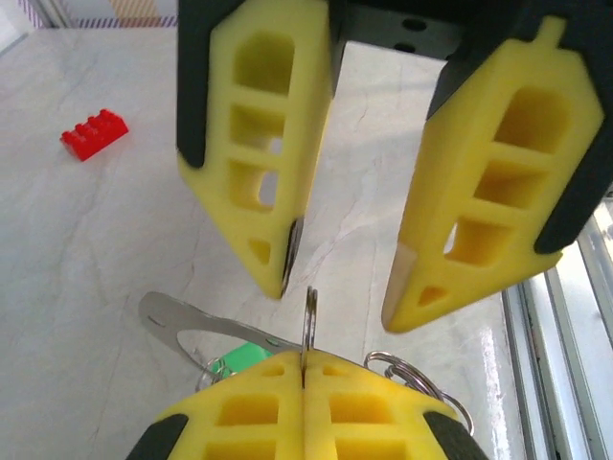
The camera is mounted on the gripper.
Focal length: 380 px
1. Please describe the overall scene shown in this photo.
Yellow gripper fingers with black mounts appear at the top and bottom of the view, above a pale, marble-like surface. The lower fingers hold a metal ring, near a flat metal piece, a green object and further rings. A red toy brick lies on the left, and metal rails run along the right side.
2. Is the gap between the camera and the table near (105, 260) smaller than 20 cm?
Nope.
3. Need depth of the green key near (245, 357) from the camera. Answer in centimeters.
25.5 cm.
4. Next, the distance between the surface at (233, 190) and the surface at (282, 46). Answer in centimeters.
2.9 cm.
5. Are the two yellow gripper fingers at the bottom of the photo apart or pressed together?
The two yellow fingers at the bottom are pressed together.
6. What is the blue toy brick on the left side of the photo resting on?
The brick is red, and it rests on the pale surface.
7. Distance, the green key near (245, 357) to the table near (105, 260), in centimeters?
15.8 cm.
